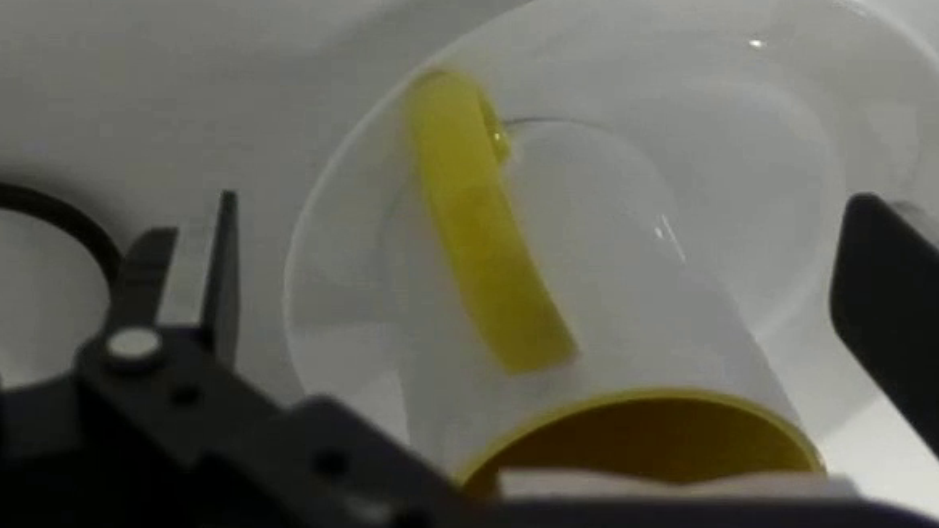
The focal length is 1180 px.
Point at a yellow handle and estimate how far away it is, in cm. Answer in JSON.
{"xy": [455, 132], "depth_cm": 23.6}
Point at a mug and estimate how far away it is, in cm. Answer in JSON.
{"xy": [578, 353], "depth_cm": 21.9}
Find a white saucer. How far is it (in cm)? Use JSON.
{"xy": [785, 100], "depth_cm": 29.7}
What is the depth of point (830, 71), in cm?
29.2
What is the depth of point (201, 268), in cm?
13.4
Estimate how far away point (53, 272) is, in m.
0.31
